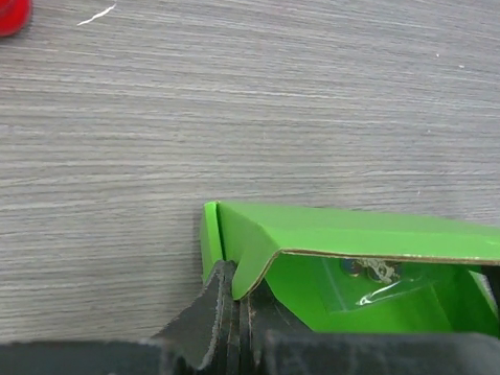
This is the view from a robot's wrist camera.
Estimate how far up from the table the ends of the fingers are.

The tips are 5.0 centimetres up.

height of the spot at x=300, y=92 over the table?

Its height is 0.0 centimetres.

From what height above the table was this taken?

The camera is at 19.2 centimetres.

